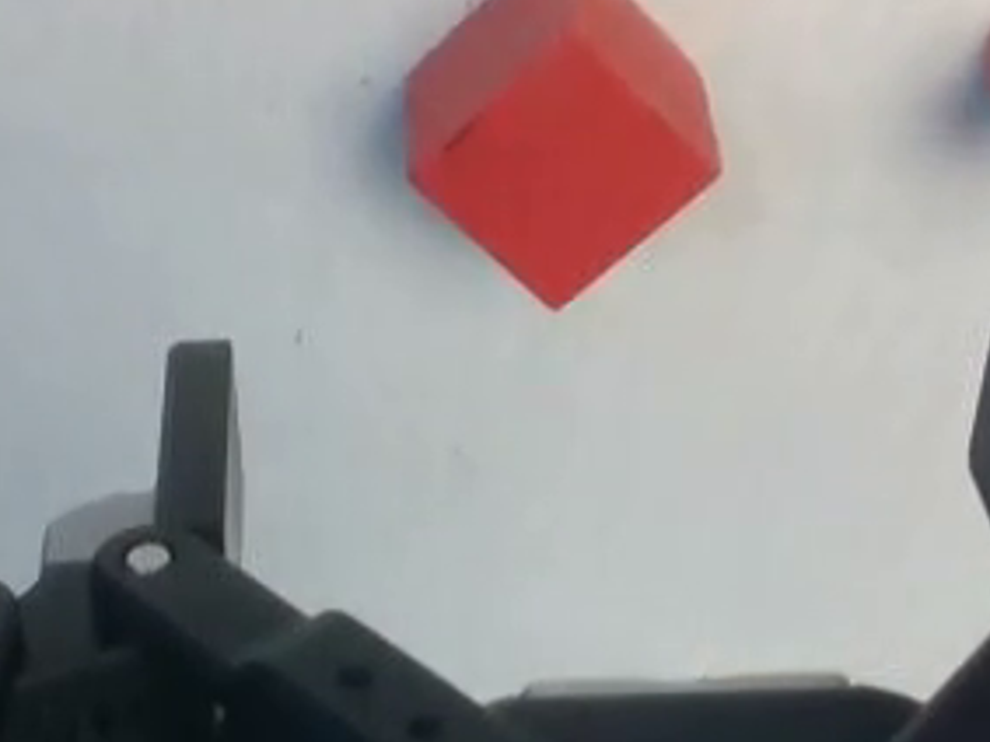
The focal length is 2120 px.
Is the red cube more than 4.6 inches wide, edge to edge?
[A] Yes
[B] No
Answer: [B] No
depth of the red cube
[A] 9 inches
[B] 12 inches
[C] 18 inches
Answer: [C] 18 inches
